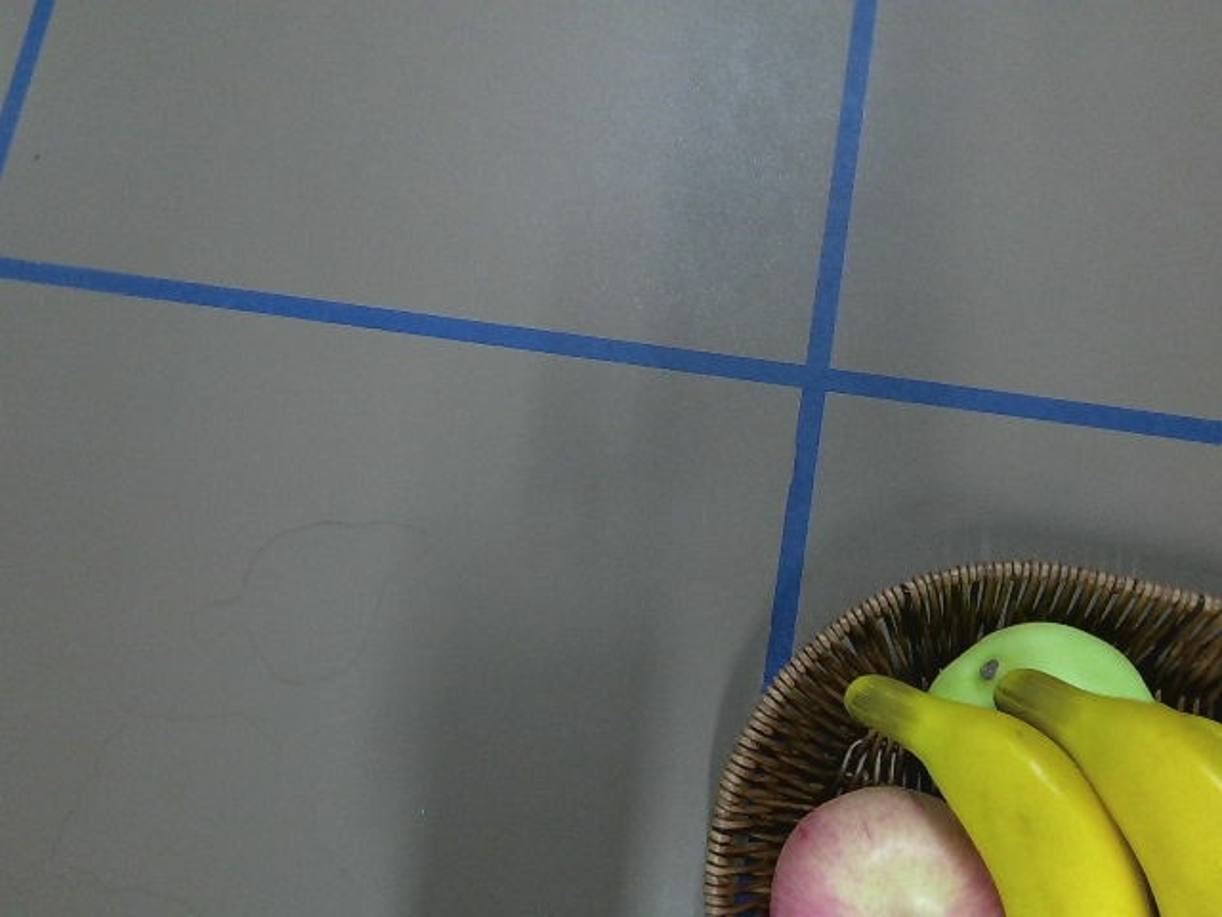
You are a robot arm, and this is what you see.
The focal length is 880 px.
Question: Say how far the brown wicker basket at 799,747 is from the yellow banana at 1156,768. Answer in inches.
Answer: 5.0 inches.

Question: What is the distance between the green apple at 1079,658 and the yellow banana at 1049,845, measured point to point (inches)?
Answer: 2.9 inches.

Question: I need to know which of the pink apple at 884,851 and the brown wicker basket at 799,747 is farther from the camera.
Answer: The brown wicker basket.

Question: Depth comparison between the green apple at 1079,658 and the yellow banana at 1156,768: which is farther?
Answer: The green apple.

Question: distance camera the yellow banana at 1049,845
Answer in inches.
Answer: 9.6 inches.

